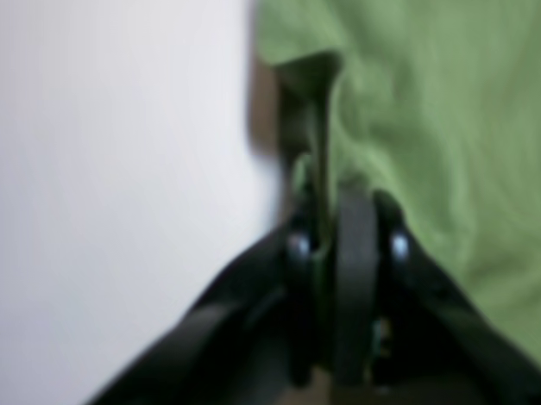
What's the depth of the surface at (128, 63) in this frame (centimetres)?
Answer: 19.3 cm
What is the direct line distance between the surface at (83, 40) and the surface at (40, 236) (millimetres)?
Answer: 76 mm
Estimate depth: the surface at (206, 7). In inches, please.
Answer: 7.9 in
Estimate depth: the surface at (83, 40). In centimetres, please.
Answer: 19.6 cm
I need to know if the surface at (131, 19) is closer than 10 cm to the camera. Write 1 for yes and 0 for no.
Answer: 0
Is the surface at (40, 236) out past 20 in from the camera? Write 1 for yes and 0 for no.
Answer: 0
